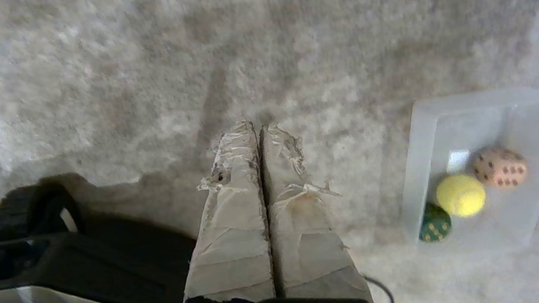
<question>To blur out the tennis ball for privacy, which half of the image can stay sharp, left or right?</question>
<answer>Left.</answer>
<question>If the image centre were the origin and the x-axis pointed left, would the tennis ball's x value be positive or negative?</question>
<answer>Negative.</answer>
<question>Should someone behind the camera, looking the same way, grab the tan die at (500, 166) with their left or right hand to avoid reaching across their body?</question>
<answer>Right.</answer>
